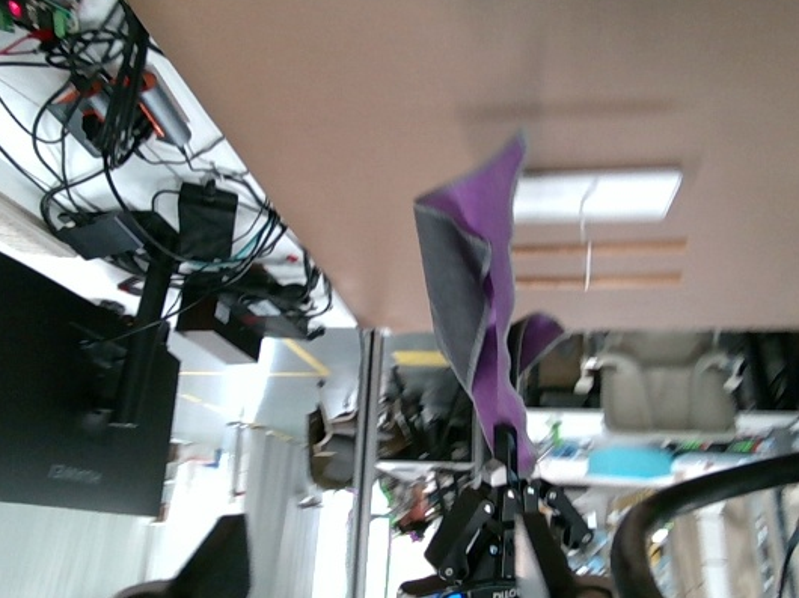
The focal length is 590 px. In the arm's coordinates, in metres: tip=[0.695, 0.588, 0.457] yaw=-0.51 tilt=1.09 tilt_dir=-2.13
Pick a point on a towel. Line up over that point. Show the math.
Towel: pixel (477, 294)
Going straight down, the gripper lands: above the image
Offset right in the image ≈ 0.037 m
Offset up in the image ≈ -0.227 m
Image right, in the arm's axes = (cos(yaw), sin(yaw)) = (cos(-0.51), sin(-0.51)) = (0.873, -0.488)
Image up, in the arm's axes = (-sin(yaw), cos(yaw)) = (0.488, 0.873)
Move = offset right × image right + offset up × image up = 0.037 × (0.873, -0.488) + (-0.227) × (0.488, 0.873) = (-0.078, -0.216) m
Target = tip + move = (0.695, 0.588) + (-0.078, -0.216) = (0.617, 0.372) m
Distance to move = √((-0.078)² + (-0.216)²) = 0.230 m
Already lined up (within 0.02 m)? 0.230 ≥ 0.02, so no
